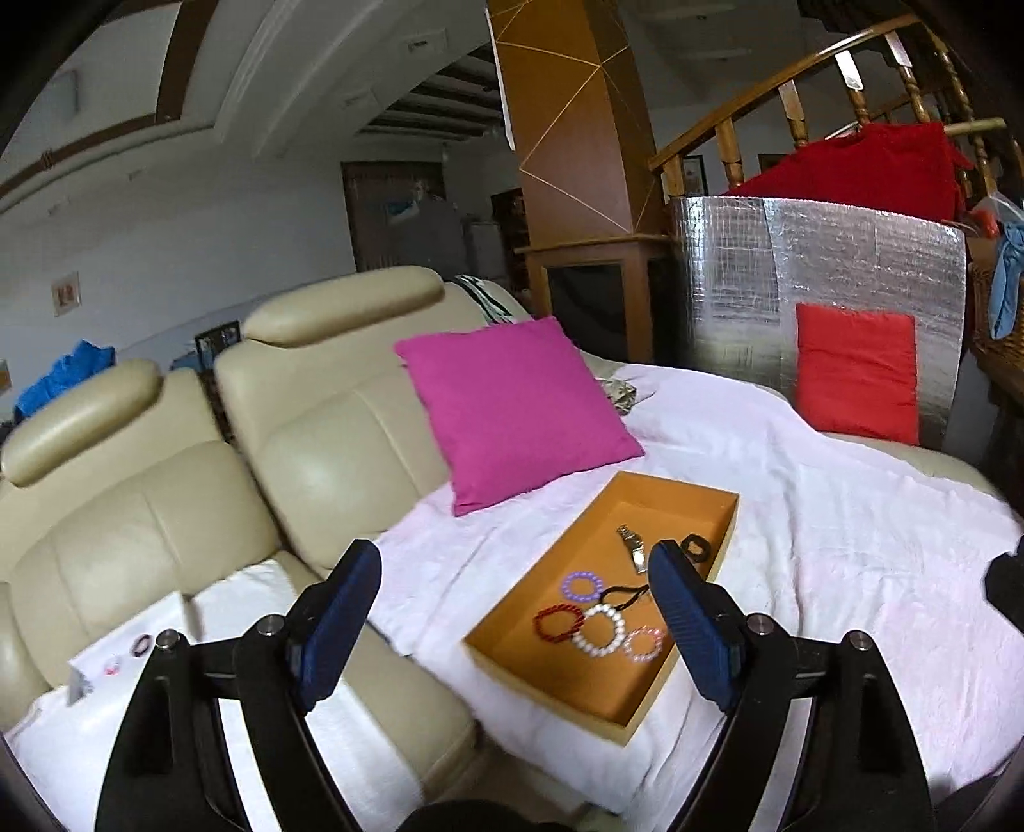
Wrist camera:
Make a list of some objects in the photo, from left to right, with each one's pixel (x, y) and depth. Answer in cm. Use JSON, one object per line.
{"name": "beige leather sofa", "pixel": [330, 424], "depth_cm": 68.3}
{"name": "magenta pillow", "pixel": [512, 409], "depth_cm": 71.2}
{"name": "orange rectangular tray", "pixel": [609, 696], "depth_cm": 33.4}

